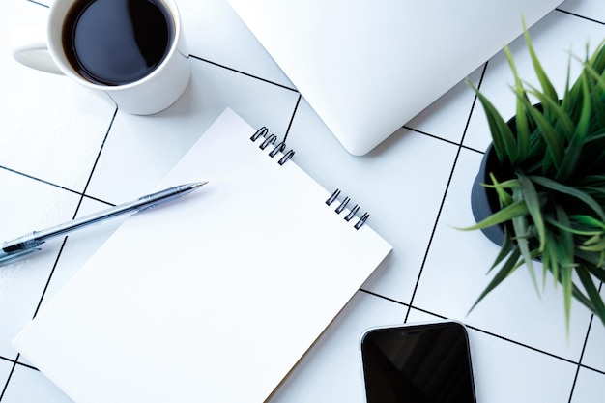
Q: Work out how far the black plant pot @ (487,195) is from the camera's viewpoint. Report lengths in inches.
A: 22.7 in.
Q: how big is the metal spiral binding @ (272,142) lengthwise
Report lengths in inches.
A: 1.2 in.
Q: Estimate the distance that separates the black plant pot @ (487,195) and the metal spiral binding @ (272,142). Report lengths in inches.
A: 6.4 in.
